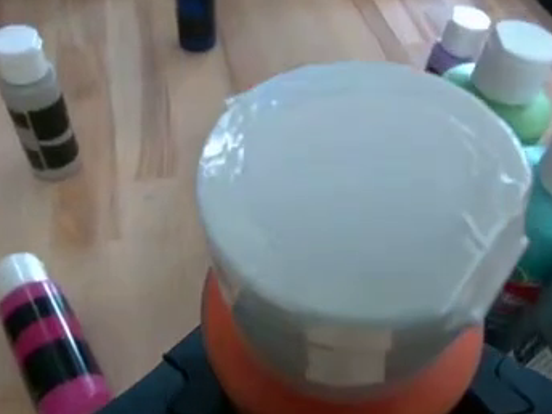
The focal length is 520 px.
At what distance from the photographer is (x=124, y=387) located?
27.1cm

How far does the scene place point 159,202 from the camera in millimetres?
352

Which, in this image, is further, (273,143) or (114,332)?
(114,332)

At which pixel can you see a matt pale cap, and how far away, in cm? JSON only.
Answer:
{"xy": [366, 186], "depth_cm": 4.0}

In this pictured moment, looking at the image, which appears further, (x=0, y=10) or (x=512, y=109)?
(x=0, y=10)

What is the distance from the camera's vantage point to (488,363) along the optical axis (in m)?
0.073

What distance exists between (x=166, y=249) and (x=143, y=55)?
0.675ft

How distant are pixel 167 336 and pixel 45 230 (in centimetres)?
11.0

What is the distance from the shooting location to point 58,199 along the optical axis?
1.137 ft

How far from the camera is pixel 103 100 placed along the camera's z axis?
1.357ft

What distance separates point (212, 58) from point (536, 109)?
0.306m

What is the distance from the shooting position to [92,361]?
0.252 m

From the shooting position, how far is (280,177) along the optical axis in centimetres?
4.0

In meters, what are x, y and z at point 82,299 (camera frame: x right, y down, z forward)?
(-0.112, 0.054, 0.302)

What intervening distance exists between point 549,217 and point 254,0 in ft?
1.372

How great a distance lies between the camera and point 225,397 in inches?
2.59

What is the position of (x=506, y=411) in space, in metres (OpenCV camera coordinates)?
(0.028, 0.024, 0.061)

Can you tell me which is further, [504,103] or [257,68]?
[257,68]
